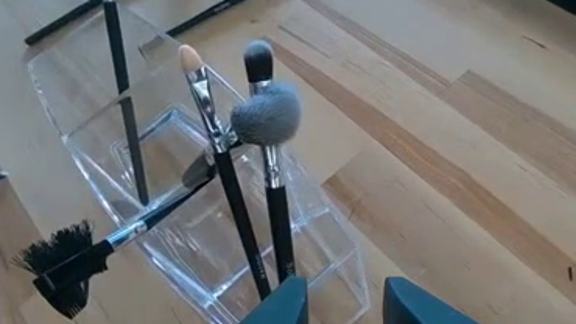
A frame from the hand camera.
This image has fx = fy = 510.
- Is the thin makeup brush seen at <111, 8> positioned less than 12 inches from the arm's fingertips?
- Yep.
